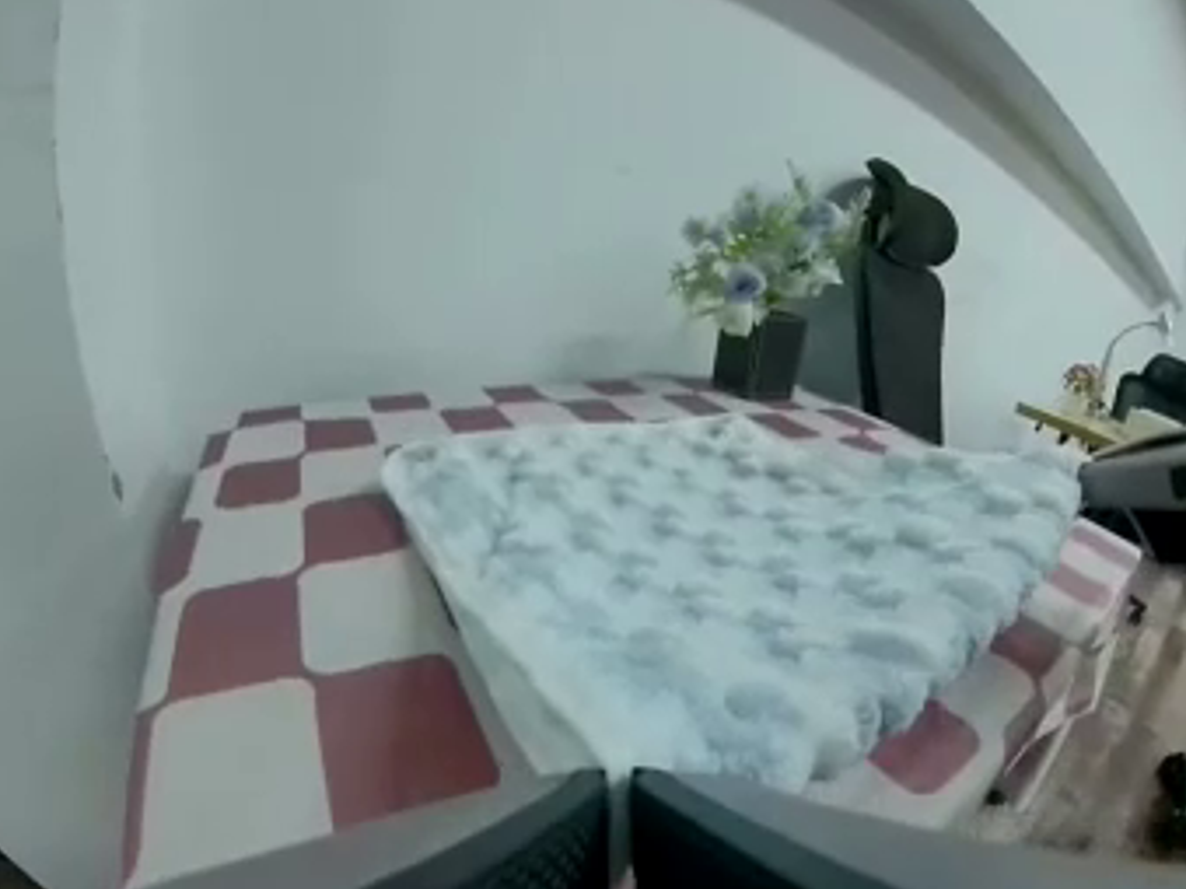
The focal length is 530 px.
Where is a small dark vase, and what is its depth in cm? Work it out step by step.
Pixel: (757, 362)
Opposite edges: (717, 344), (799, 361)
Apparent span = sqrt((799 - 717)**2 + (361 - 344)**2) = 84 px
Real span ~ 11.7 cm
Distance = focal length * real span / apparent span = 530 * 11.7 / 84 = 73.8 cm
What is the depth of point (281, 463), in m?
0.397
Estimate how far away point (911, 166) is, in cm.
88.4
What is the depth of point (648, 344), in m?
0.783
